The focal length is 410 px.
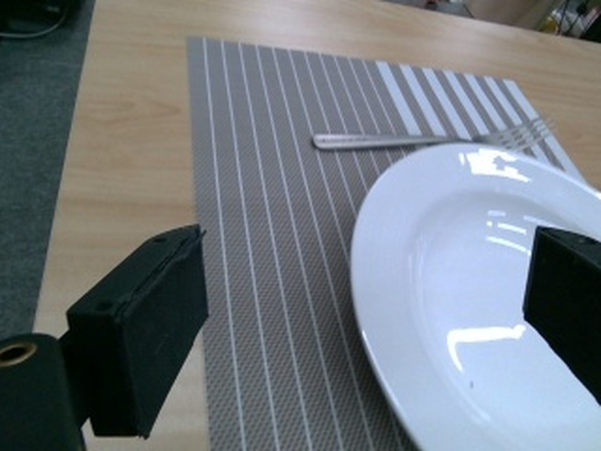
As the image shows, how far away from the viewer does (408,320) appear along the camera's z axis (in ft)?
0.559

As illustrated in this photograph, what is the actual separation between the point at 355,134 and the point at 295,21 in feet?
0.476

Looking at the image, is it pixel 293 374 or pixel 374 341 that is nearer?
pixel 374 341

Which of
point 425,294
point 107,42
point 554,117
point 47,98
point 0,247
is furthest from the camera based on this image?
point 47,98

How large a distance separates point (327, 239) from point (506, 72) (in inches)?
11.88

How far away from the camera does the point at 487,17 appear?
6.654ft

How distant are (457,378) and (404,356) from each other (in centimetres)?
4.3

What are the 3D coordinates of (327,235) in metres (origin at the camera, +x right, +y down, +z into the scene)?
(0.015, 0.006, 0.225)

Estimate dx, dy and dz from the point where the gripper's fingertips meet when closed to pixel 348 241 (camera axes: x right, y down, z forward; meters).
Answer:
(0.009, 0.001, 0.114)

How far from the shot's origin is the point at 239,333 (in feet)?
0.602

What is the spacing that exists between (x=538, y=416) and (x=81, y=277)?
215mm

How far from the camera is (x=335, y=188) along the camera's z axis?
247 mm

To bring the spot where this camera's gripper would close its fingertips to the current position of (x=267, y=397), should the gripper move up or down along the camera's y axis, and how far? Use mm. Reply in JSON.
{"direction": "down", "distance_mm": 64}

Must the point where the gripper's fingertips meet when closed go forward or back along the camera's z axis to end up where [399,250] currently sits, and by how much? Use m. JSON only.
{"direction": "forward", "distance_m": 0.077}

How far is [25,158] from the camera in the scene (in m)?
0.995

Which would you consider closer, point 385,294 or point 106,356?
point 106,356

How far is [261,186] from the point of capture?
23.6 centimetres

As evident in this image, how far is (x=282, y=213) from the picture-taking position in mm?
227

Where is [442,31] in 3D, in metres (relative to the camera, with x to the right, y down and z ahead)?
(0.148, -0.202, 0.413)

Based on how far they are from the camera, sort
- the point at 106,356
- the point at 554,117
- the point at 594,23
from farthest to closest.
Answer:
the point at 594,23 → the point at 554,117 → the point at 106,356

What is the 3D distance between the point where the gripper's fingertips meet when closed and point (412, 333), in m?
0.072

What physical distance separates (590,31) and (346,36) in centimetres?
145.9

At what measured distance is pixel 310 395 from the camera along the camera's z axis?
0.571ft

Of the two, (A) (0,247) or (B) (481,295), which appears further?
(A) (0,247)

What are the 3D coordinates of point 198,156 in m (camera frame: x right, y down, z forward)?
(-0.058, -0.039, 0.239)

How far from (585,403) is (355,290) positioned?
132 mm

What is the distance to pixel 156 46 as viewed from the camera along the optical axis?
291 millimetres
